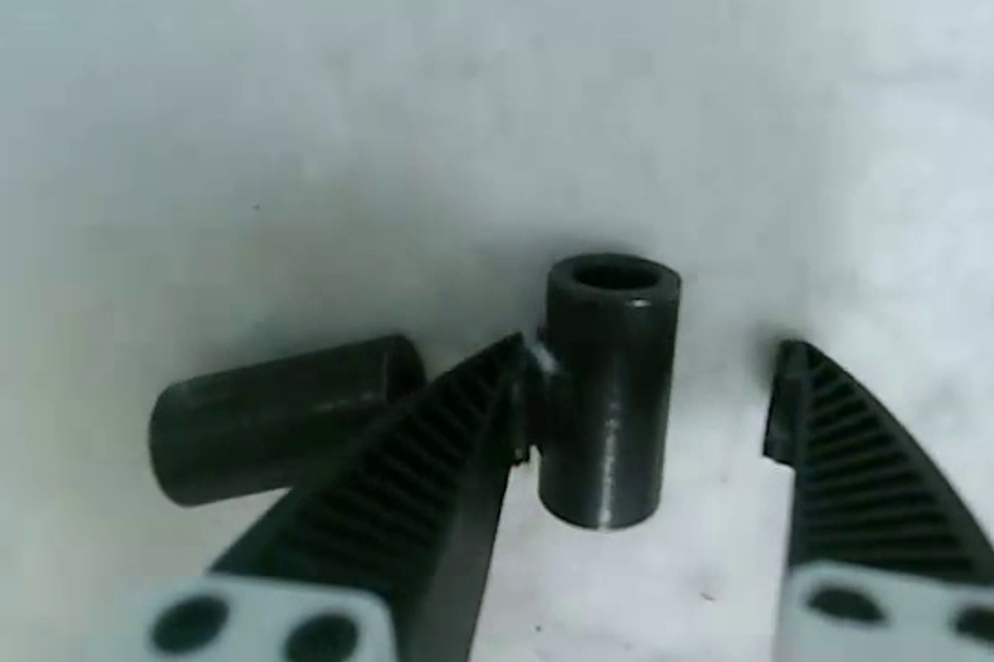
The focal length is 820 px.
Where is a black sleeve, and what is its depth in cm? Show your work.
Position in the image: (609, 390)
Endpoints: (588, 527), (616, 254)
Size in pixels = √((616 − 588)² + (527 − 254)²) = 274 px
Actual size ≈ 4.2 cm
Distance = focal length × actual size / size in pixels = 820 × 4.2 / 274 = 12.6 cm
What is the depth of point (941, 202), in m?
0.124
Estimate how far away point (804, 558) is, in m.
0.084
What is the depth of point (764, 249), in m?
0.128
